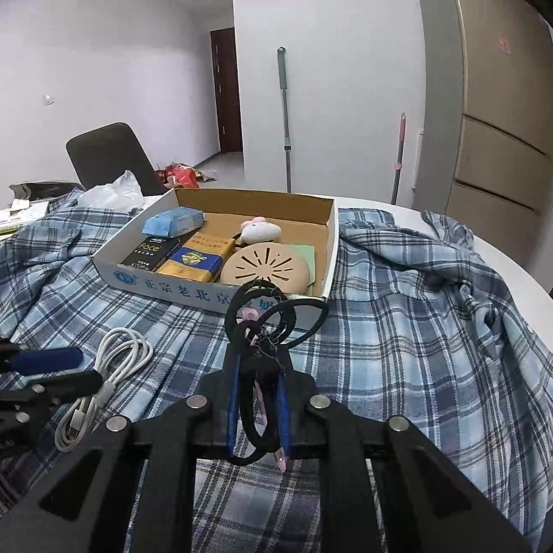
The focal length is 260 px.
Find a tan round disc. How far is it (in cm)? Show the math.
Location: (271, 262)
Endpoints: (228, 259), (309, 273)
Apparent size = sqrt((309 - 228)^2 + (273 - 259)^2) = 82 px
True size: about 8.0 cm
Distance = focal length * true size / apparent size = 260 * 8.0 / 82 = 25.4 cm
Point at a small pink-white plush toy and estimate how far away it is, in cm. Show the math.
Location: (257, 231)
Endpoints: (241, 232), (279, 227)
Apparent size = sqrt((279 - 241)^2 + (232 - 227)^2) = 38 px
True size: about 4.3 cm
Distance = focal length * true size / apparent size = 260 * 4.3 / 38 = 29.4 cm
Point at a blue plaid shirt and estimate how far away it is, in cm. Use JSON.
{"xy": [425, 337], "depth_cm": 19.5}
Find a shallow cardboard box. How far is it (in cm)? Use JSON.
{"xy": [307, 219], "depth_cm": 33.9}
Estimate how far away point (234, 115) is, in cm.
344.2
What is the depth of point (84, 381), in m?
0.131
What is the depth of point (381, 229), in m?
0.294
